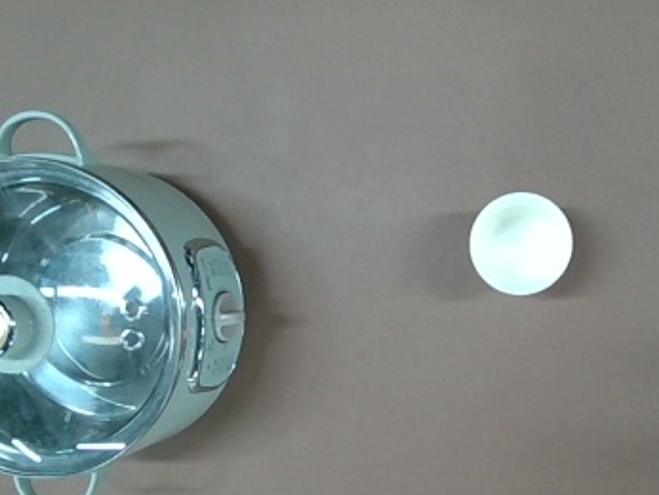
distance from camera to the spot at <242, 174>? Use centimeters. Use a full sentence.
The estimated depth of the spot at <242, 174> from the camera is 69.0 cm.
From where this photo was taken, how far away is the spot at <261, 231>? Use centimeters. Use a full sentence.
The spot at <261, 231> appears at a camera distance of 68.5 cm.
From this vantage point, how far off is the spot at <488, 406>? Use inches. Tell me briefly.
The spot at <488, 406> sits 25.0 in from the camera.
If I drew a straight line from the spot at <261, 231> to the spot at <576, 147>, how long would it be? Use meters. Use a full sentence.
A straight line from the spot at <261, 231> to the spot at <576, 147> would be 0.286 m long.
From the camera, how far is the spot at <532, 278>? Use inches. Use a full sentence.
From the lens, the spot at <532, 278> is about 22.1 in away.
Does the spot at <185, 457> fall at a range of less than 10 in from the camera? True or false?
false
